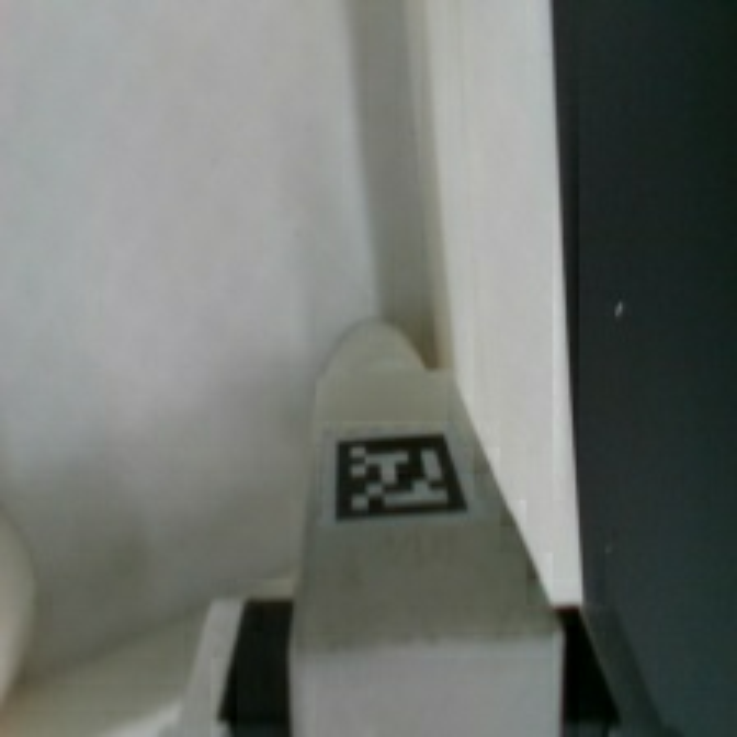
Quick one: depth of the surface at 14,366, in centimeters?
Its depth is about 13.6 cm.
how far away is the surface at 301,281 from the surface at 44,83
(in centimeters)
It comes to 6.8 cm.
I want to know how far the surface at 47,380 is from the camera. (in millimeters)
It's 138 mm away.
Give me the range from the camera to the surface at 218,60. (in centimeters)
Around 13.1 cm.
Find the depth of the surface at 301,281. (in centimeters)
14.0 cm.
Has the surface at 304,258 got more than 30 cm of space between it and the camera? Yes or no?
No
